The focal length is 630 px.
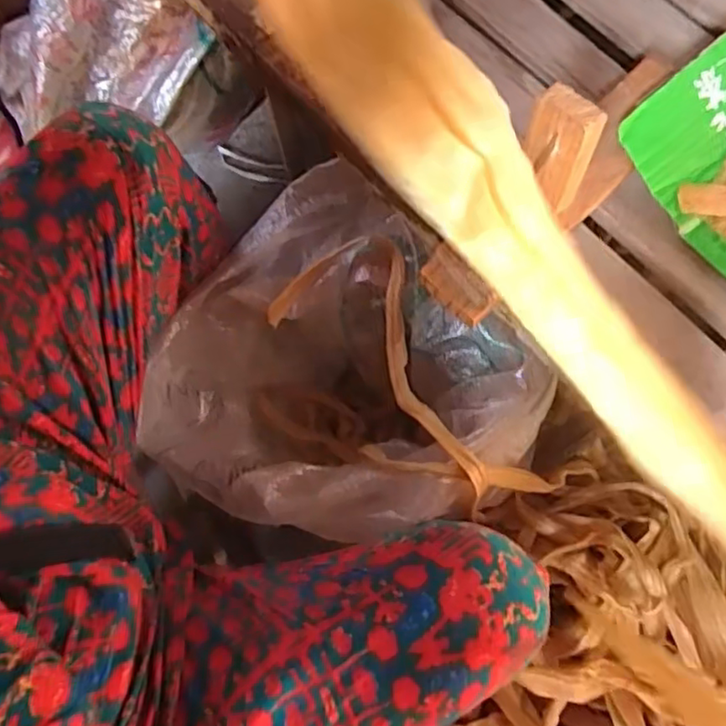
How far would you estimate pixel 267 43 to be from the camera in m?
0.566

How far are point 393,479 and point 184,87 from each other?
0.531 m

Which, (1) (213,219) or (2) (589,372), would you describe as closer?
(2) (589,372)

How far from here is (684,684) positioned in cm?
55.7

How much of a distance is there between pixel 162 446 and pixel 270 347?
0.164 metres

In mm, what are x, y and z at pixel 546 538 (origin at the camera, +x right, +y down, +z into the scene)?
(171, 164, 585)

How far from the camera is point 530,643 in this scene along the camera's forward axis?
38.4 cm

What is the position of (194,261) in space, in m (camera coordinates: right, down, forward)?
(-0.157, -0.094, 0.581)

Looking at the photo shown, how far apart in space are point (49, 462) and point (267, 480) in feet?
0.582

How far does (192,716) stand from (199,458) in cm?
23.7

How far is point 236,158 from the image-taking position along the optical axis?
92.6cm

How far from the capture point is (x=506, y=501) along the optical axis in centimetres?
61.6

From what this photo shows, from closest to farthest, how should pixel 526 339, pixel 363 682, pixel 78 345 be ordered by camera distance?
pixel 363 682
pixel 78 345
pixel 526 339

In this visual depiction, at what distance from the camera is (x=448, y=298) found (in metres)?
0.480

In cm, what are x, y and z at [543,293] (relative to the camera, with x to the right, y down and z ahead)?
(3.2, -1.2, 11.0)

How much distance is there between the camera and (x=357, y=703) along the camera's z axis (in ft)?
1.213

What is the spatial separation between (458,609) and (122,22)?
0.686 metres

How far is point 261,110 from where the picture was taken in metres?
0.944

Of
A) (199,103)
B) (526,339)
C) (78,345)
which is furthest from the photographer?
(199,103)

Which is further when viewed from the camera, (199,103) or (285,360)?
(199,103)

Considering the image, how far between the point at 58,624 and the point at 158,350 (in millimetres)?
288

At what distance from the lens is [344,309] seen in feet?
2.046

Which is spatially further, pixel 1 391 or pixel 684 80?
pixel 684 80
